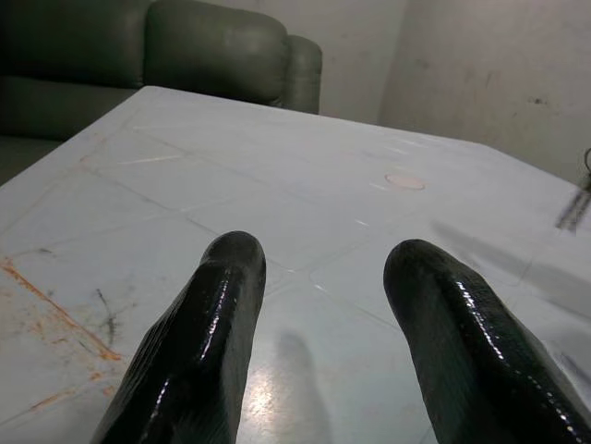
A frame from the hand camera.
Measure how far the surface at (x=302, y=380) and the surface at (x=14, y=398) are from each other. I'd say 11.4 cm.
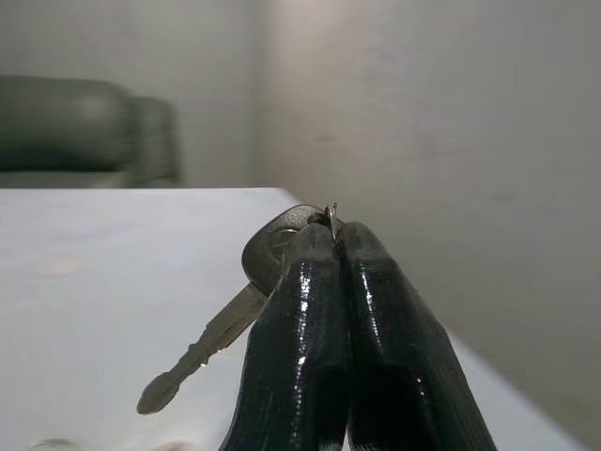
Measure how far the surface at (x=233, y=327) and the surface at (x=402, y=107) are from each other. I'd say 74.3 cm.
